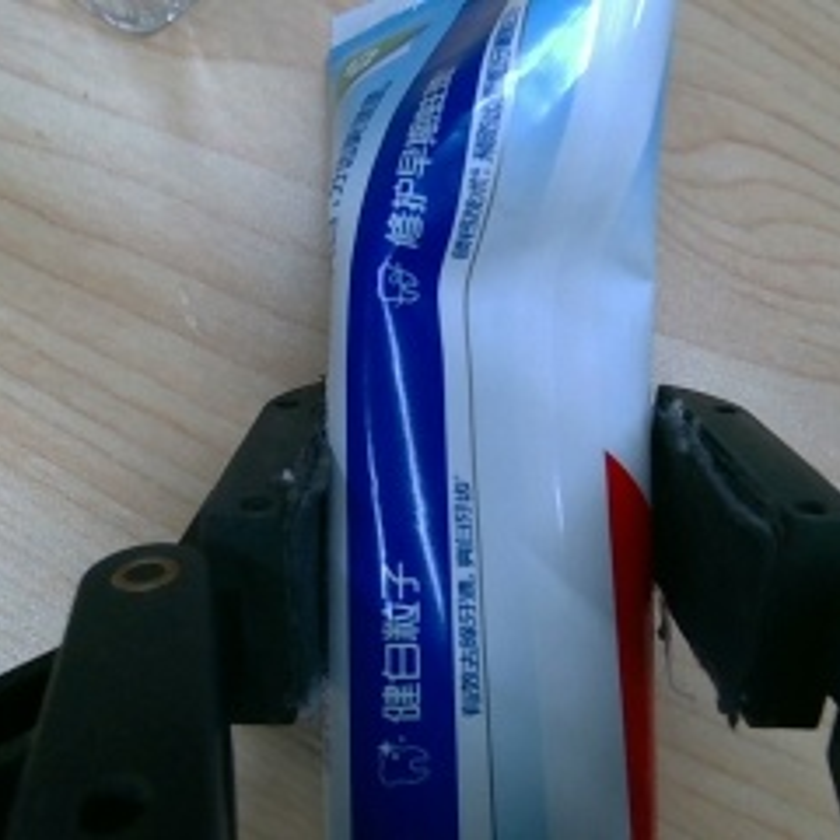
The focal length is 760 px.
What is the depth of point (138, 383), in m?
0.108
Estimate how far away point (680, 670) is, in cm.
11.7
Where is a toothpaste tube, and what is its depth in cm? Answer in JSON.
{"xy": [491, 92], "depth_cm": 8.2}
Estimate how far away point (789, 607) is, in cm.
7.0
